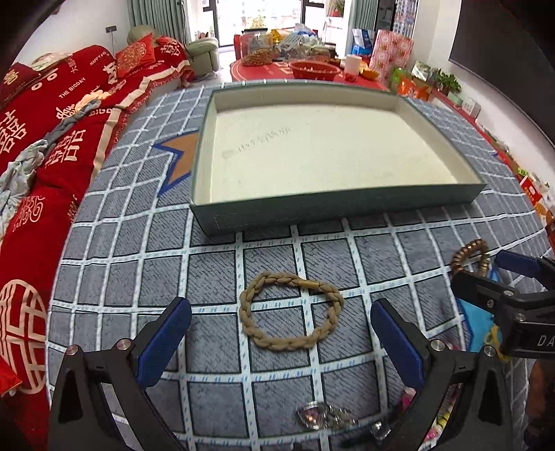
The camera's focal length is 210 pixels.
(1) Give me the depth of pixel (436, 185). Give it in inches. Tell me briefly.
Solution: Roughly 5.4 in.
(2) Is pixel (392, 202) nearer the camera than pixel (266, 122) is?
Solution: yep
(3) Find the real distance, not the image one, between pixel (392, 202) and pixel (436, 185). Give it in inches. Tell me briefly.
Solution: Around 1.7 in, point to point.
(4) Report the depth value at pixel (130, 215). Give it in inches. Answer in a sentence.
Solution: It's about 6.3 in away.
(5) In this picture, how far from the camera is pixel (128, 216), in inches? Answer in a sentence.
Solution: Pixel (128, 216) sits about 6.3 in away.
